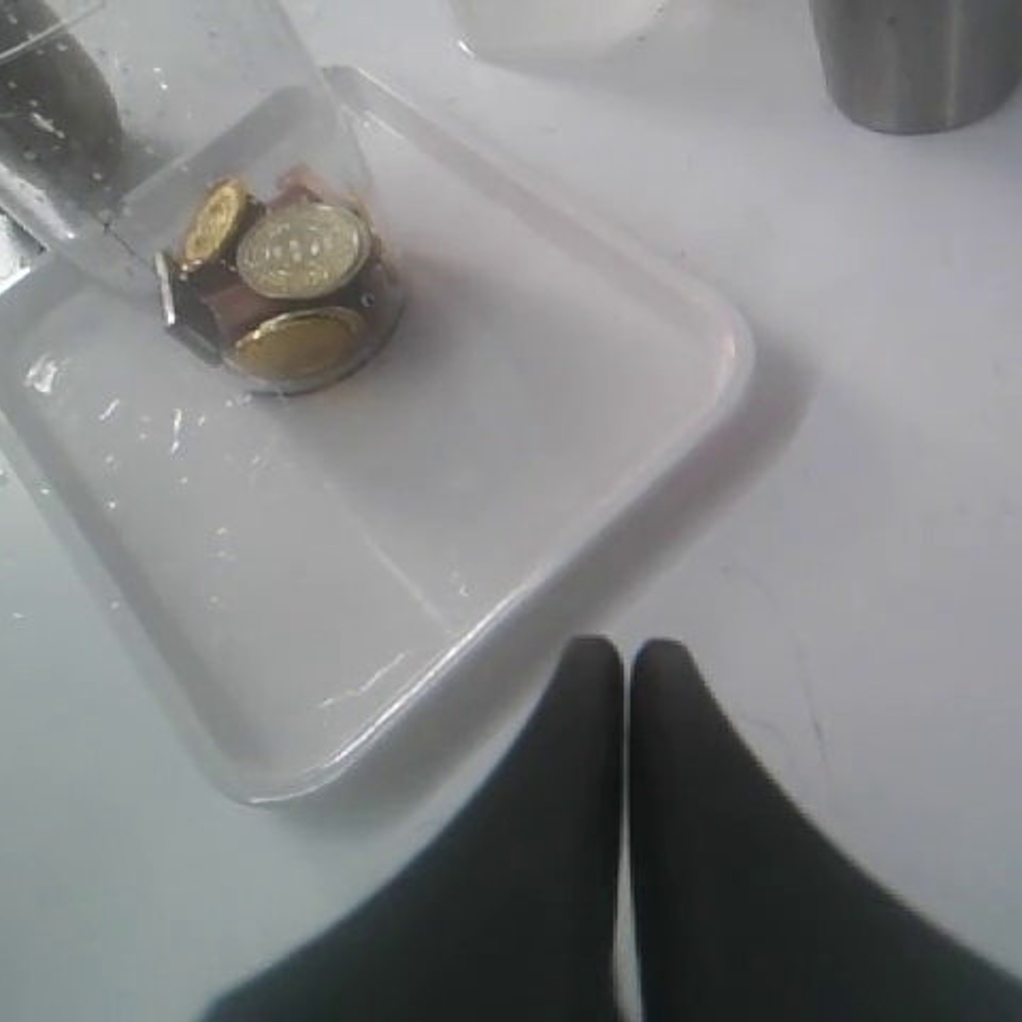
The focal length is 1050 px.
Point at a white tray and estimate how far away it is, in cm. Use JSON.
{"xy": [318, 554], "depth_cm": 29.6}
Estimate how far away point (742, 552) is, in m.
0.265
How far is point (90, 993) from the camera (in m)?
0.247
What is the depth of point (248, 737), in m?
0.273
